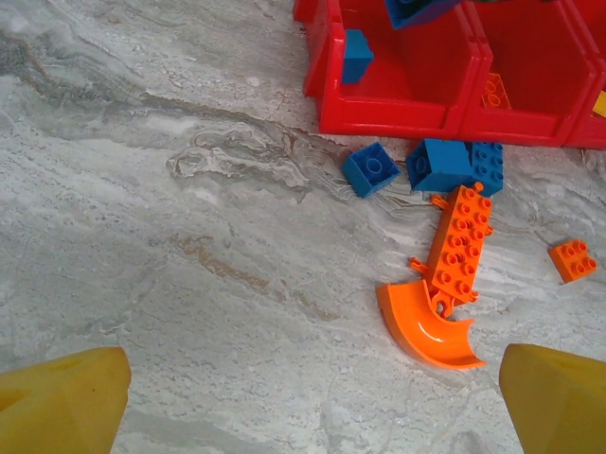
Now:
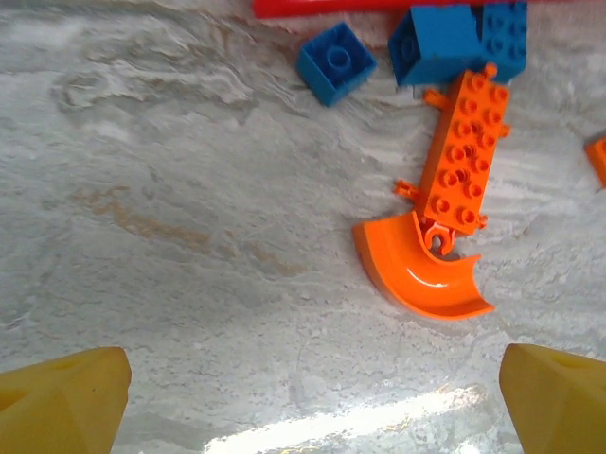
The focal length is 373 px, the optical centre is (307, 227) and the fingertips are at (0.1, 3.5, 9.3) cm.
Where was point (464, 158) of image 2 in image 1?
[461, 245]
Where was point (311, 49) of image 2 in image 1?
[355, 157]
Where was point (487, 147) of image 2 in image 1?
[477, 239]
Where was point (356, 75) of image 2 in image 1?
[386, 178]
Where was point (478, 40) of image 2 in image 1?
[470, 165]
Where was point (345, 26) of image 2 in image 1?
[379, 145]
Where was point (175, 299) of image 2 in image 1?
[237, 328]
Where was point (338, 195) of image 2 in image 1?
[366, 263]
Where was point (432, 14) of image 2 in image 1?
[439, 144]
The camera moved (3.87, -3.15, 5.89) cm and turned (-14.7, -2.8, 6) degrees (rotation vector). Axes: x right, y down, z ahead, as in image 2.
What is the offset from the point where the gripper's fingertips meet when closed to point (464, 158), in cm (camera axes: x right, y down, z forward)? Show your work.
In image 1: (461, 245)
Lens distortion: small
Corrected for the turn = (461, 245) rotated by (14.7, 2.8, -6) degrees = (483, 129)
Shift in y = 129 − 158 = -29 px
Pixels from centre = 129 − 227 = -98 px
Depth = (focal length × move down − pixels from centre × move ahead) / shift = (373 × (-3.15) − (-98) × 5.89) / (-29) = (-1174.95 − (-577.22)) / (-29) = -597.73 / (-29) = 20.6 cm
Right of the camera = (x − centre x) × depth / focal length = (464 − 307) × 20.6 / 373 = 8.7 cm
Down from the camera = (y − centre y) × depth / focal length = (158 − 227) × 20.6 / 373 = -3.8 cm
From the fingertips = (right, down, depth) − fingertips = (8.7, -3.8, 20.6) − (0.1, 3.5, 9.3) = (8.6, -7.3, 11.3) cm
Between the fingers? no
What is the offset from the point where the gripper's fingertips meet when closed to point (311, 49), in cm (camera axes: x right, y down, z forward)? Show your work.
In image 1: (355, 157)
Lens distortion: small
Corrected for the turn = (355, 157) rotated by (14.7, 2.8, -6) degrees = (365, 43)
Shift in x = 365 − 311 = 54 px
Pixels from centre = 365 − 307 = 58 px
Depth = (focal length × move right − pixels from centre × move ahead) / shift = (373 × 3.87 − 58 × 5.89) / 54 = (1443.51 − 341.62) / 54 = 1101.89 / 54 = 20.4 cm
Right of the camera = (x − centre x) × depth / focal length = (311 − 307) × 20.4 / 373 = 0.2 cm
Down from the camera = (y − centre y) × depth / focal length = (49 − 227) × 20.4 / 373 = -9.7 cm
From the fingertips = (right, down, depth) − fingertips = (0.2, -9.7, 20.4) − (0.1, 3.5, 9.3) = (0.1, -13.2, 11.1) cm
Between the fingers? no
